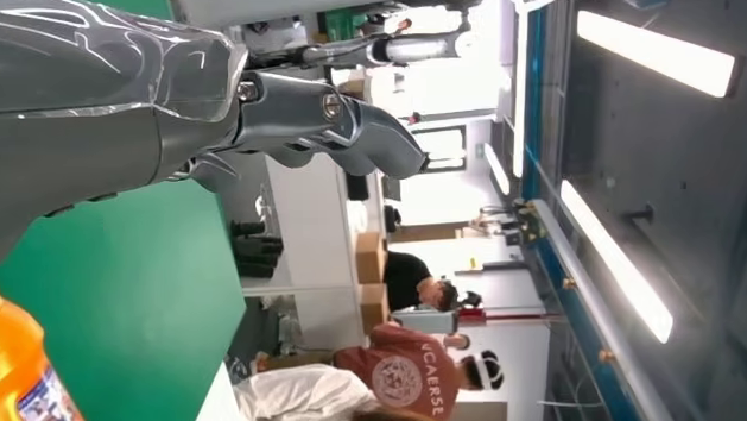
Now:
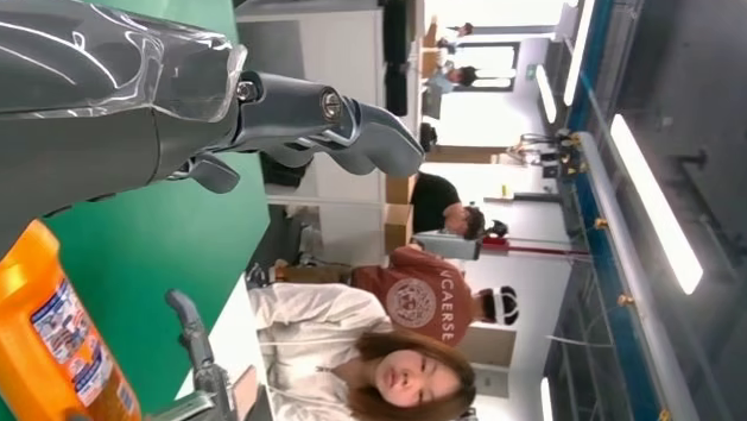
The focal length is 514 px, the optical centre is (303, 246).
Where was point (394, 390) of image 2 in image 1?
out of view
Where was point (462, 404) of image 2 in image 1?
out of view
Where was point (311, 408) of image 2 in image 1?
out of view
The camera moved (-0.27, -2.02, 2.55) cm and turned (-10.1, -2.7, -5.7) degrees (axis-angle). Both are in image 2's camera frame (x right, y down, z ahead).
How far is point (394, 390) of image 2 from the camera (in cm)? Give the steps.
In image 1: out of view, so can't triangulate
Estimated depth ≈ 113.8 cm
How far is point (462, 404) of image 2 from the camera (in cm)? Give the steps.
In image 1: out of view, so can't triangulate
Estimated depth ≈ 113.7 cm
